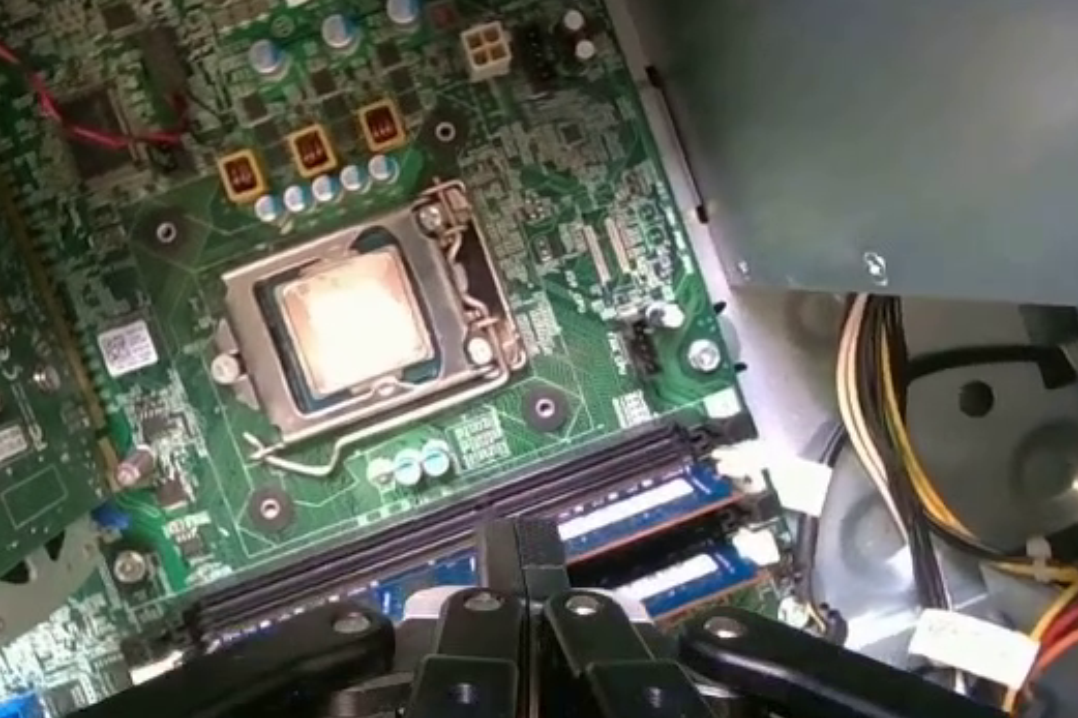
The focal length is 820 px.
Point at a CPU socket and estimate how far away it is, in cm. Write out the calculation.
Pixel: (367, 330)
Edge pixels: (237, 390), (497, 281)
Size in pixels = √((497 - 237)² + (390 - 281)²) = 282 px
Physical size ≈ 7.1 cm
Distance = focal length × physical size / size in pixels = 820 × 7.1 / 282 = 20.6 cm
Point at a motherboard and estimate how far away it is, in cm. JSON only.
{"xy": [296, 253], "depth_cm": 20.4}
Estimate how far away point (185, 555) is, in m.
0.210
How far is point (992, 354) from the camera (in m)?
0.223
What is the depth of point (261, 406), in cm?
20.6
